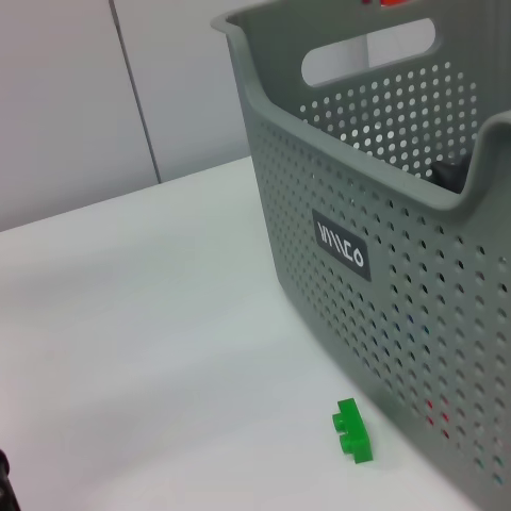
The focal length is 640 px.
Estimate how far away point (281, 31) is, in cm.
42.8
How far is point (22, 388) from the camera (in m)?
0.429
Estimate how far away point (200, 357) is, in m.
0.425
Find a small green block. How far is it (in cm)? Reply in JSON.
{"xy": [356, 444], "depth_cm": 32.3}
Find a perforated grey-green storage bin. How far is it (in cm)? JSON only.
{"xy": [450, 300], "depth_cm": 24.1}
